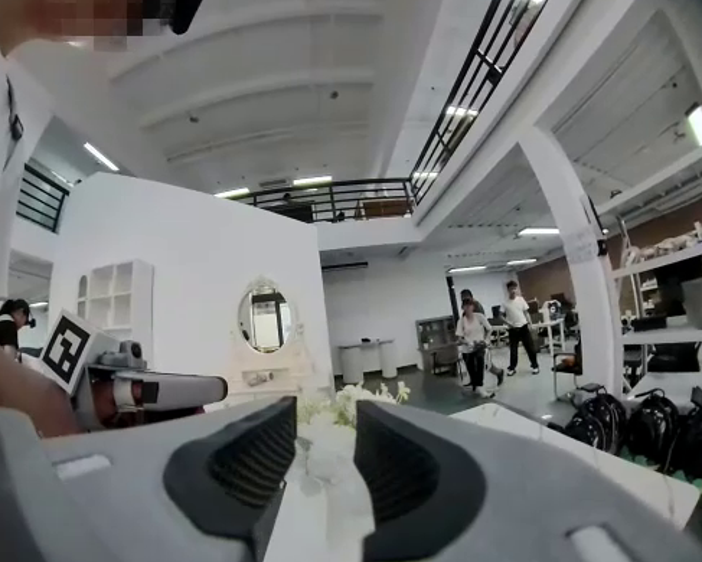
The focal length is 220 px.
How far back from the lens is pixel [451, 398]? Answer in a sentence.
The image puts pixel [451, 398] at a depth of 2.79 metres.
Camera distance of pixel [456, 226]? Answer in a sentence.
The image puts pixel [456, 226] at a depth of 3.72 metres.
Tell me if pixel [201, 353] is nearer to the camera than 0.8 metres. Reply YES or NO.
NO
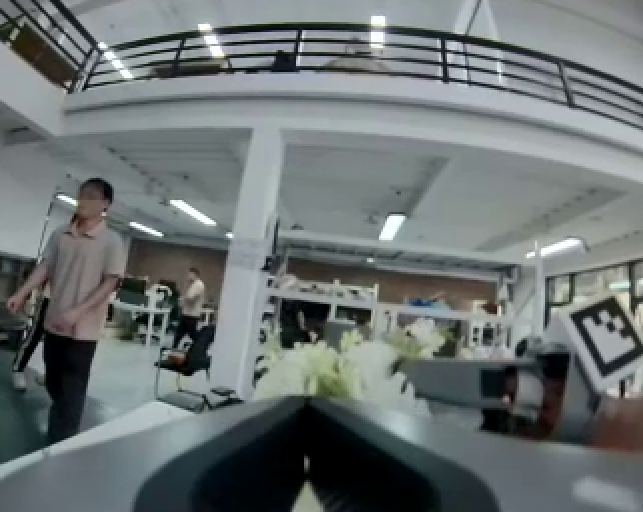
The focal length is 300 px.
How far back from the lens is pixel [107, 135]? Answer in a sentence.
The image puts pixel [107, 135] at a depth of 2.44 metres.
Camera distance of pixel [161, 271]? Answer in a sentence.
The image puts pixel [161, 271] at a depth of 6.30 metres.
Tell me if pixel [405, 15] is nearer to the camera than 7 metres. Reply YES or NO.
YES
